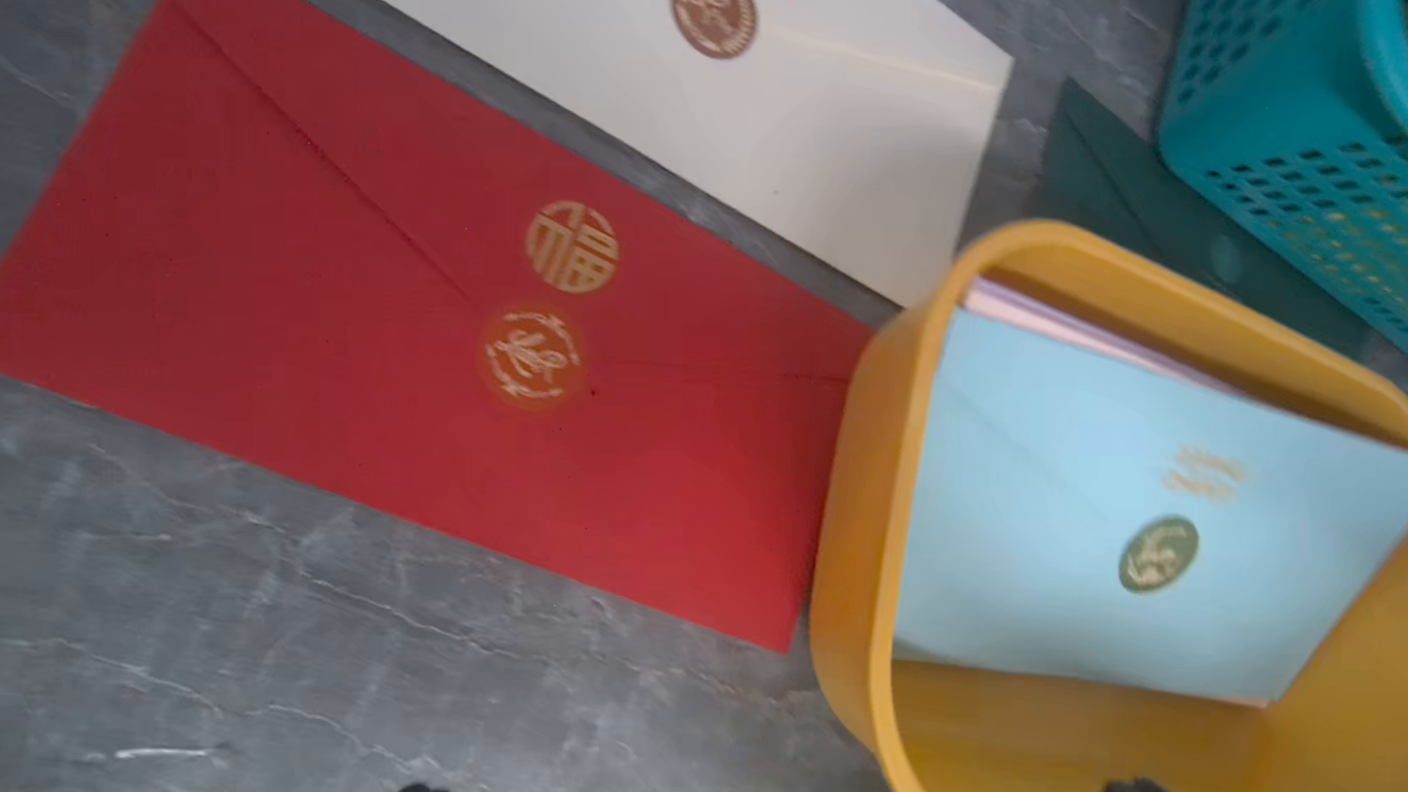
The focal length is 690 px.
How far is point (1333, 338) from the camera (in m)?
0.347
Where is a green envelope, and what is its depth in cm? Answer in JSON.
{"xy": [1114, 188], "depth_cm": 29.3}
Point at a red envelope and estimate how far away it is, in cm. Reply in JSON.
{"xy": [317, 269], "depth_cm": 18.4}
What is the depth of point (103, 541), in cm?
16.5
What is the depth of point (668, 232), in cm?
22.0
